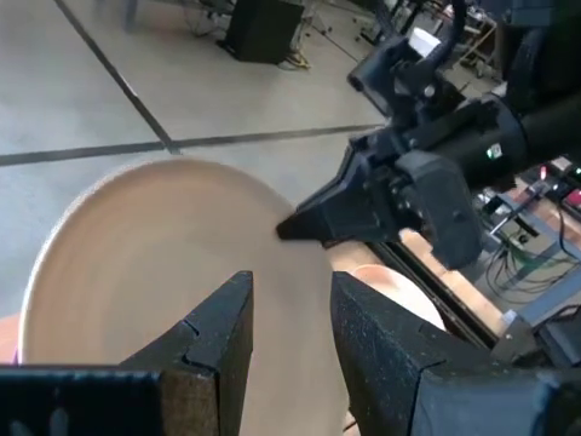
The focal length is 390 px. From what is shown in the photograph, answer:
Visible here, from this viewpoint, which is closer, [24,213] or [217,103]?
[24,213]

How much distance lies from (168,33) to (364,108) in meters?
2.080

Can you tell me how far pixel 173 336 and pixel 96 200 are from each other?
5.67 inches

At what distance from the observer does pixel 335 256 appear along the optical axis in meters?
0.725

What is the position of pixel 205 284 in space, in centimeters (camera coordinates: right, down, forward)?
(-5.2, 4.0, 23.6)

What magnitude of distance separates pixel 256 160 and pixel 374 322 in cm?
250.9

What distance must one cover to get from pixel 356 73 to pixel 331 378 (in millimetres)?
199

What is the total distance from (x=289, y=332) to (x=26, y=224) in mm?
1570

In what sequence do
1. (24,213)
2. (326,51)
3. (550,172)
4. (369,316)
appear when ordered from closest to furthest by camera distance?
(369,316), (24,213), (550,172), (326,51)

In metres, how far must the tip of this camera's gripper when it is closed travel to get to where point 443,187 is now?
0.104

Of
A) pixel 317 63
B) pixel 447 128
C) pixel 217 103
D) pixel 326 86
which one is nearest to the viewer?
pixel 447 128

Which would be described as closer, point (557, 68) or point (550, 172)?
point (557, 68)

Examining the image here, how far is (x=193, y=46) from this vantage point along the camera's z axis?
3.379 meters

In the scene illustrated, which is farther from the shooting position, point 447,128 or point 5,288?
point 5,288

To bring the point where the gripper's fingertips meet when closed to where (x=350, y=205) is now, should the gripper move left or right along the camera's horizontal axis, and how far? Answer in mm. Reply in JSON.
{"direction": "right", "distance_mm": 36}

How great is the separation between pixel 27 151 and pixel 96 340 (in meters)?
1.919

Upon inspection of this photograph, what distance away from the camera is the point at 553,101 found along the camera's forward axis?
238 mm

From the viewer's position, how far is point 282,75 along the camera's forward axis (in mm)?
3825

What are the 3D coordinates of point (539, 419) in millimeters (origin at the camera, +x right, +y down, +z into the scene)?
(25, 20, 41)

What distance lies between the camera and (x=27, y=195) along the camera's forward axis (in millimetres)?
1544

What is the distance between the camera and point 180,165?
0.222m

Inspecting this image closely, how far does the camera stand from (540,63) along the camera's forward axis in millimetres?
218

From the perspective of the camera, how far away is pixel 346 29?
6176mm

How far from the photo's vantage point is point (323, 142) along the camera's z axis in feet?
10.446

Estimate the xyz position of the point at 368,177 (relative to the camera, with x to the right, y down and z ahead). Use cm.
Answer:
(4.8, -2.5, 24.7)

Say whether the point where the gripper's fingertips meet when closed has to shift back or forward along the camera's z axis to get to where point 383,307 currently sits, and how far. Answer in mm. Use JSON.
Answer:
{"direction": "back", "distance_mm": 27}

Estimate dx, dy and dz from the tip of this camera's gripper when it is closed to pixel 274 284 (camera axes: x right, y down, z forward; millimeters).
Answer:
(-13, 25, 158)
